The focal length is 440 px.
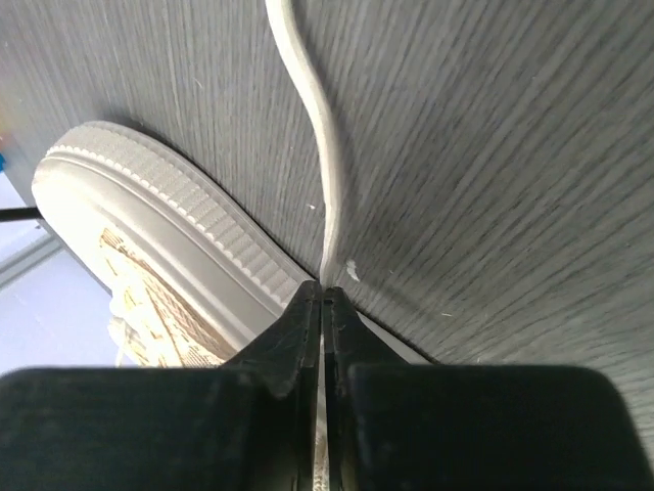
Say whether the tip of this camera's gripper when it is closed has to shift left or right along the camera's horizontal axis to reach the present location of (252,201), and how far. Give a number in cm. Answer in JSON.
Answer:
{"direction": "left", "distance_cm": 2.8}

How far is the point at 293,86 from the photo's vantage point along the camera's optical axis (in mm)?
118

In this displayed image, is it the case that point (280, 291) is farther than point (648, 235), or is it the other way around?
point (280, 291)

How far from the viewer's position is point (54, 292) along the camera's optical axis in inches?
30.08

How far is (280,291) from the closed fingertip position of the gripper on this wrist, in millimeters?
28

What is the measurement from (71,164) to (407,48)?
158 millimetres

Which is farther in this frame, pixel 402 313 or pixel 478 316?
pixel 402 313

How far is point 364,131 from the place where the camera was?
111 millimetres

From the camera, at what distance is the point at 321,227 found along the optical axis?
15.4 centimetres

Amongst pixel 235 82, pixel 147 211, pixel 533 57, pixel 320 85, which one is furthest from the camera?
pixel 147 211

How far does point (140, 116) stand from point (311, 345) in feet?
0.497

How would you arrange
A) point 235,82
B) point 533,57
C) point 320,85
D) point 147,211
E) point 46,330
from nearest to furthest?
point 533,57 → point 320,85 → point 235,82 → point 147,211 → point 46,330

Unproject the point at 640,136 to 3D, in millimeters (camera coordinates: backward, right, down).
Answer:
(-71, 51, -18)

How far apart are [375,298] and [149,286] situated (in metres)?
0.084

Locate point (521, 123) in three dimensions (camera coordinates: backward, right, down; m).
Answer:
(-0.083, 0.037, -0.023)

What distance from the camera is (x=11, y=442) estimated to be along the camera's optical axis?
3.1cm

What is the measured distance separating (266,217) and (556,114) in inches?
4.68

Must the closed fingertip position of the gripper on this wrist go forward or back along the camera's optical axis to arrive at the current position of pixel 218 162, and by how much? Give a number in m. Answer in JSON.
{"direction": "forward", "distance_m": 0.024}

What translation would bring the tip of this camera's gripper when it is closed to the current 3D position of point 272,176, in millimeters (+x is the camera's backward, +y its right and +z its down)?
(-5, -18, -41)

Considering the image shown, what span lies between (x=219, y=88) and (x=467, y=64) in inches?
3.40

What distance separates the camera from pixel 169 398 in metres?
0.033

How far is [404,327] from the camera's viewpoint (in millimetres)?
159

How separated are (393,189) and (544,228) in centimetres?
3.9

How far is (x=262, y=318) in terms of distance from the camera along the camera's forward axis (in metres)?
0.164

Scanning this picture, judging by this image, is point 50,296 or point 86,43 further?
point 50,296

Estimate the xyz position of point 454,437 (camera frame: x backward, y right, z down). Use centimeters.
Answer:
(-3.1, 0.9, 1.4)

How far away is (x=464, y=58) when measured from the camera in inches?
3.25
